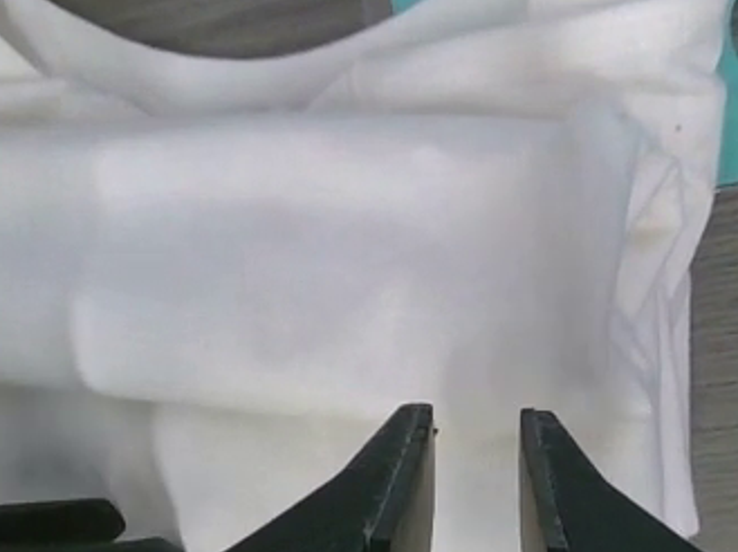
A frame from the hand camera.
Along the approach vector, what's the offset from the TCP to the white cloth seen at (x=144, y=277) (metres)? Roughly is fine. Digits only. 0.05
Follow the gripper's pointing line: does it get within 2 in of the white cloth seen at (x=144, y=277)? nope
